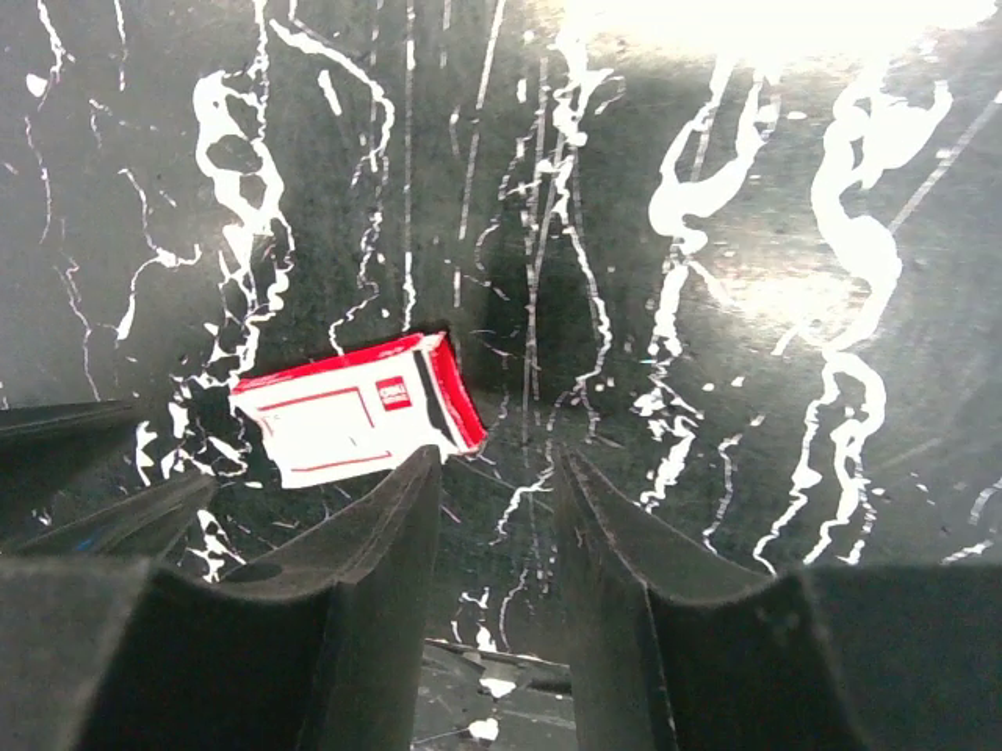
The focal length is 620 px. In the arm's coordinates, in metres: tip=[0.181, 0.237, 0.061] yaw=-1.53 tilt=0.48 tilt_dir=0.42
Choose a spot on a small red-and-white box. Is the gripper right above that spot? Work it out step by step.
Small red-and-white box: pixel (346, 415)
Where the gripper would land: (526, 385)
Gap right in the picture ≈ -0.053 m
Gap up in the picture ≈ -0.009 m
Picture right, in the arm's axes = (cos(yaw), sin(yaw)) = (cos(-1.53), sin(-1.53)) = (0.041, -0.999)
Picture up, in the arm's axes = (-sin(yaw), cos(yaw)) = (0.999, 0.041)
Move = gap right × picture right + gap up × picture up = -0.053 × (0.041, -0.999) + (-0.009) × (0.999, 0.041) = (-0.011, 0.053) m
Target = tip + move = (0.181, 0.237) + (-0.011, 0.053) = (0.170, 0.290) m
Length of the move = √((-0.011)² + 0.053²) = 0.054 m
Lined up (within 0.02 m)? 0.054 ≥ 0.02, so no
